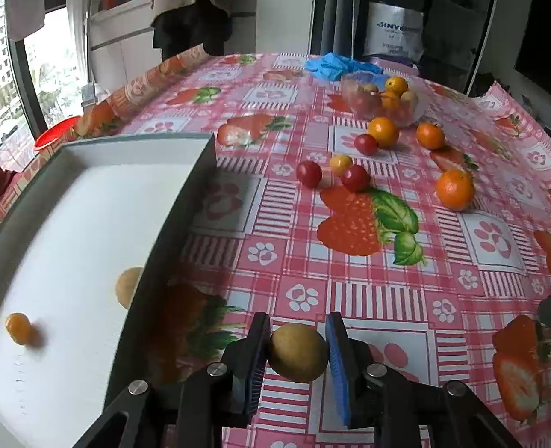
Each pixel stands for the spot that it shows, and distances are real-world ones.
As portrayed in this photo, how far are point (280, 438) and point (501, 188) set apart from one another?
359 millimetres

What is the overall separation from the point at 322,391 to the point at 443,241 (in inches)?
6.09

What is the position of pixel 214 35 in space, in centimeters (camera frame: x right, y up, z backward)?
(-31.3, 92.4, -102.8)

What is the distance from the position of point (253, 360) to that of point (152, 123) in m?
0.356

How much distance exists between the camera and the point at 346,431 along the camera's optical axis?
0.331 ft

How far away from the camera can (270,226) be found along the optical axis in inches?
7.66

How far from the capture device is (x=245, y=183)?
229 mm

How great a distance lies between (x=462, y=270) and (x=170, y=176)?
266 mm

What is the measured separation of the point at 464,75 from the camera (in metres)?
1.260

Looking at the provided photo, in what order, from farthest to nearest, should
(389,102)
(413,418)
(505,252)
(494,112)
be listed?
1. (494,112)
2. (389,102)
3. (505,252)
4. (413,418)

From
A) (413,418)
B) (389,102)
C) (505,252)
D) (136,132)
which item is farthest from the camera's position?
(136,132)

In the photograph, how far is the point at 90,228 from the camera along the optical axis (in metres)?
0.190

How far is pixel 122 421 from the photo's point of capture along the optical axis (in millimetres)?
49

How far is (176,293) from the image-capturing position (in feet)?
0.517

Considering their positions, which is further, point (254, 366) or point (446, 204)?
point (446, 204)

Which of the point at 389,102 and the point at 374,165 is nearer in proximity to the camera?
the point at 374,165

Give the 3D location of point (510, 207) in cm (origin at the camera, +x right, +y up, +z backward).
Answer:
(27.7, 2.9, -22.2)

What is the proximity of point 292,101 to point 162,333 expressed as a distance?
340 mm

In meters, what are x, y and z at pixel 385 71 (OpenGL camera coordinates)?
(0.256, 0.382, -0.530)

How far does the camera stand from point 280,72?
1.548ft

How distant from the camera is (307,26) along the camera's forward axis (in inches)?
40.20

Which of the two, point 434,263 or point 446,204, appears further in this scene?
point 446,204

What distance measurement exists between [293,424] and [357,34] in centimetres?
144.1
